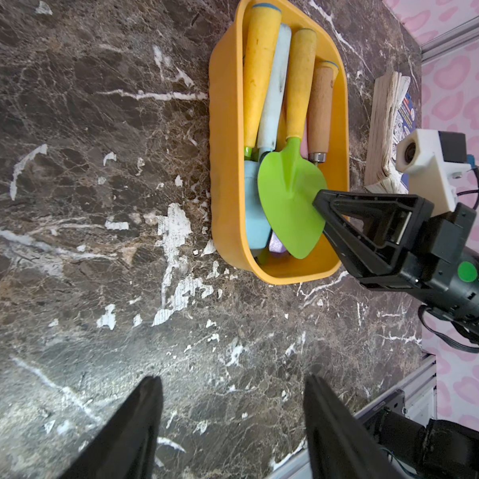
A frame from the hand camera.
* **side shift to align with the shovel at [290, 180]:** right by 5.6 cm
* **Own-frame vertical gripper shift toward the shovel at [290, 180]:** up
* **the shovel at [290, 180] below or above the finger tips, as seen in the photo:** above
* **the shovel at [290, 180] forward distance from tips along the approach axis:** 18.8 cm
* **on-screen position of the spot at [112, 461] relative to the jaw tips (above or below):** below
